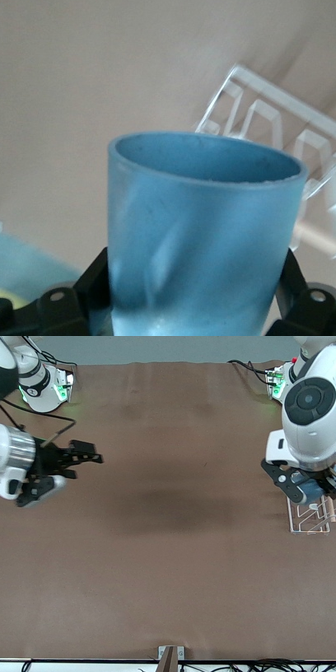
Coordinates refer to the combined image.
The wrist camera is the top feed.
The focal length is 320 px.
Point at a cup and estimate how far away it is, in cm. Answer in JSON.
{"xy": [198, 238], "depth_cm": 9.7}
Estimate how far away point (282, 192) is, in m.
0.102
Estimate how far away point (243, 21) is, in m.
0.429
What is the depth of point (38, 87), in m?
0.568
